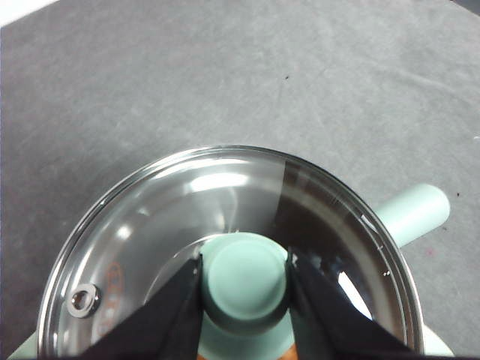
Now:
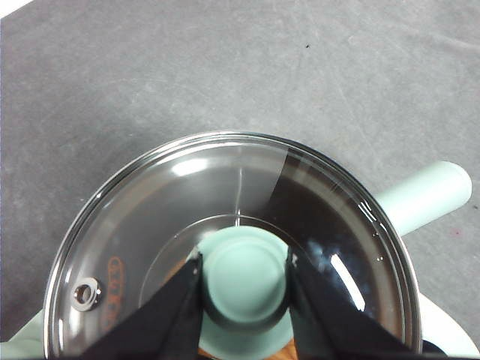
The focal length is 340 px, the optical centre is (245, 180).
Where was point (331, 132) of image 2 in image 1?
[311, 157]
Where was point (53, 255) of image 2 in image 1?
[33, 281]
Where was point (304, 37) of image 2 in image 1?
[283, 69]
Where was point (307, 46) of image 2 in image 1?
[287, 77]
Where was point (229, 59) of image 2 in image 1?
[213, 86]
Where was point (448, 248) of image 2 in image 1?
[422, 267]
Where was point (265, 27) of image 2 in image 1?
[247, 58]
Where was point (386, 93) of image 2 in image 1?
[360, 122]
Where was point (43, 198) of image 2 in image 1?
[22, 221]
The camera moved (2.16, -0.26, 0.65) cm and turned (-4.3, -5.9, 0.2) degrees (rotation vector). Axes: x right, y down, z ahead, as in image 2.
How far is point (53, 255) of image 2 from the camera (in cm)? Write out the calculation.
Same point in image 1: (33, 281)
Lens distortion: small
With the camera's turn undone = (33, 281) rotated by (4.3, 5.9, -0.2) degrees = (82, 250)
Disparity in x = 82 - 53 = 29 px
Pixels from centre = 82 - 245 = -163 px
Depth = (focal length * move right - pixels from centre * move ahead) / disparity = (340 * 2.16 - (-163) * 0.65) / 29 = (734.4 - (-105.95)) / 29 = 840.35 / 29 = 29.0 cm
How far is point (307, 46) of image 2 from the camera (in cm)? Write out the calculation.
Same point in image 1: (287, 77)
Lens distortion: small
With the camera's turn undone = (287, 77) rotated by (4.3, 5.9, -0.2) degrees = (324, 46)
Disparity in x = 324 - 307 = 17 px
Pixels from centre = 324 - 245 = 79 px
Depth = (focal length * move right - pixels from centre * move ahead) / disparity = (340 * 2.16 - 79 * 0.65) / 17 = (734.4 - 51.35) / 17 = 683.05 / 17 = 40.2 cm
